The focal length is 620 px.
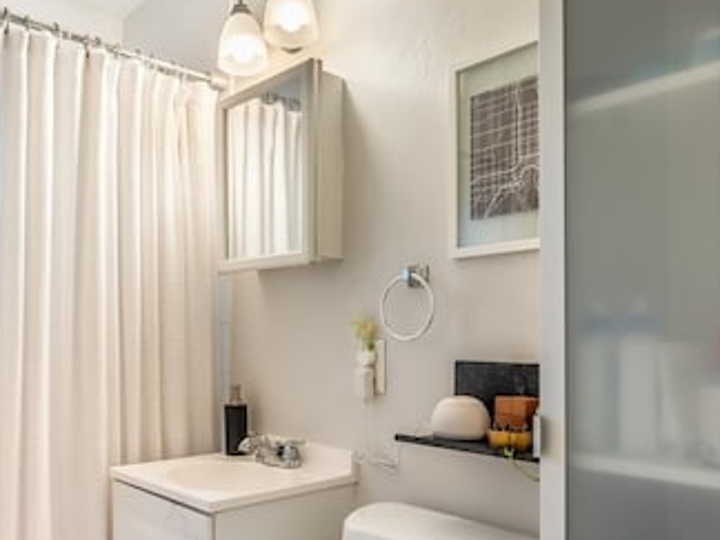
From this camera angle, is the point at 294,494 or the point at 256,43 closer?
the point at 294,494

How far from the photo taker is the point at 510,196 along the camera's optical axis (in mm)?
1391

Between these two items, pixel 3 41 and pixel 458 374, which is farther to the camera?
pixel 3 41

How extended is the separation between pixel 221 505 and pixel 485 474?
586mm

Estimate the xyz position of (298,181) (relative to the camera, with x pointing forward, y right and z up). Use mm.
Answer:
(1725, -175, 236)

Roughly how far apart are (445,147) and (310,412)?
82 centimetres

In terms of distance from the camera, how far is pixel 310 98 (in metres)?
1.71

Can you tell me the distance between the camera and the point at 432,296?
151 cm

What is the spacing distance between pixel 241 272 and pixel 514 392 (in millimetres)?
1008

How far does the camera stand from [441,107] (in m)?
1.56

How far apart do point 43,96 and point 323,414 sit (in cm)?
117

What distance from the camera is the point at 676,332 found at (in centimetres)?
81

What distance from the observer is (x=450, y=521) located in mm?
1300

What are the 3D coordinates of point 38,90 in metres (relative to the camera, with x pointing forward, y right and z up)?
(1.70, -0.89, 0.49)

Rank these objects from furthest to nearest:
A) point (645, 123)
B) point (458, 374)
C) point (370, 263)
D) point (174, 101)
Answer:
point (174, 101), point (370, 263), point (458, 374), point (645, 123)

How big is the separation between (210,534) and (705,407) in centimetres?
99

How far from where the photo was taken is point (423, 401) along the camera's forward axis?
150cm

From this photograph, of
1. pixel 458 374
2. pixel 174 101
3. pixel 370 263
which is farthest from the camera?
pixel 174 101

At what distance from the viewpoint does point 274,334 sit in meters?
1.93

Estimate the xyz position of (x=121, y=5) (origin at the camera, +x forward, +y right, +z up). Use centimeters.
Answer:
(271, -103, 112)

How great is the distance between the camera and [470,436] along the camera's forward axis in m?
1.24

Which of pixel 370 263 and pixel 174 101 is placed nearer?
pixel 370 263

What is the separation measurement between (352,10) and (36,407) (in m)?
1.39
